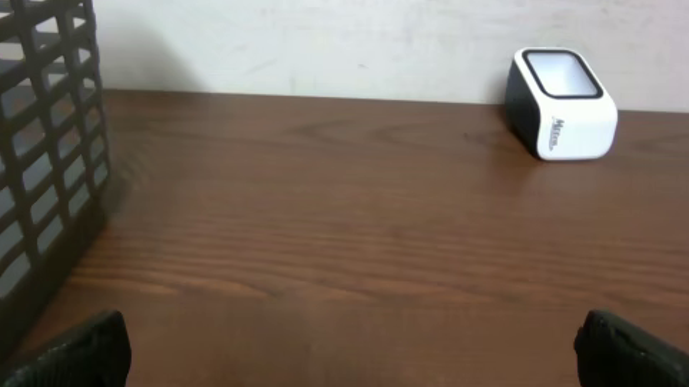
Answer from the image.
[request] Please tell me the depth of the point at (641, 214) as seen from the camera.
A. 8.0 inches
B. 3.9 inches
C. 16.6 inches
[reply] C
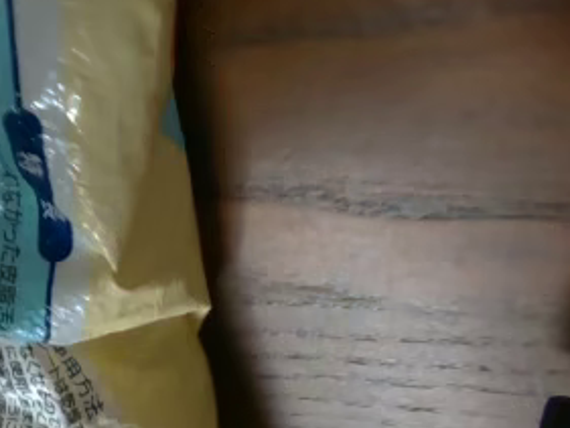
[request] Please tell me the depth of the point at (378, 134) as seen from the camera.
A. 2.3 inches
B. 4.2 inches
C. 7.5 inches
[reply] B
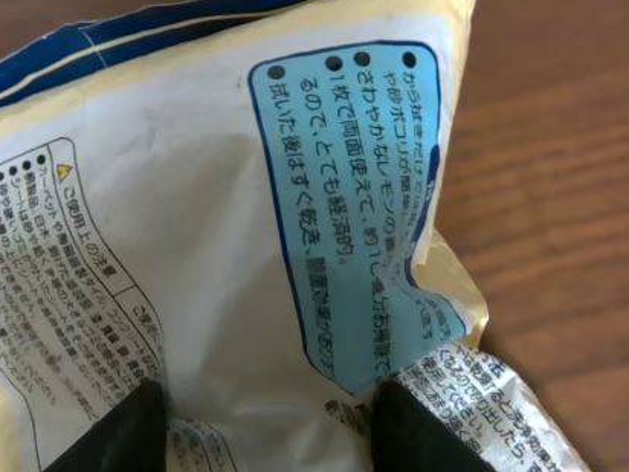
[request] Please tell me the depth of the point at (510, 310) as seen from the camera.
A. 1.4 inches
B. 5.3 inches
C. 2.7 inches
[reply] B
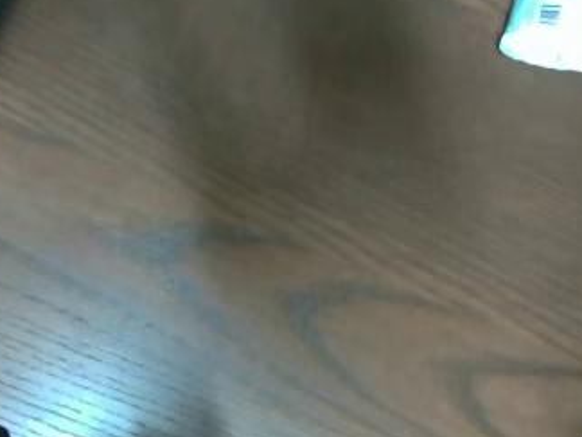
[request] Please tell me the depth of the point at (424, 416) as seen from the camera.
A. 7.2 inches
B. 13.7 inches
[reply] B
